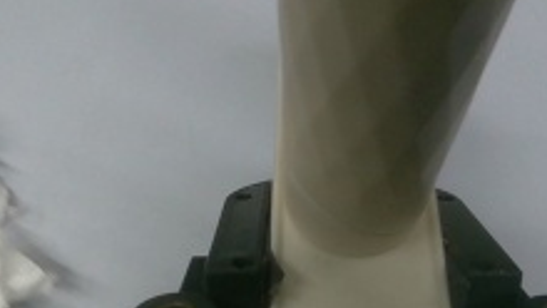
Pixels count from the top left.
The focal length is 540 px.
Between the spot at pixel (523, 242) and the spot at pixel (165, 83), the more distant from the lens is the spot at pixel (165, 83).
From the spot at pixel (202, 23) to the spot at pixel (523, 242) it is 16 cm.
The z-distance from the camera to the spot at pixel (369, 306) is 8 cm.
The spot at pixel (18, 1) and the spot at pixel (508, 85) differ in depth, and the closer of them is the spot at pixel (508, 85).
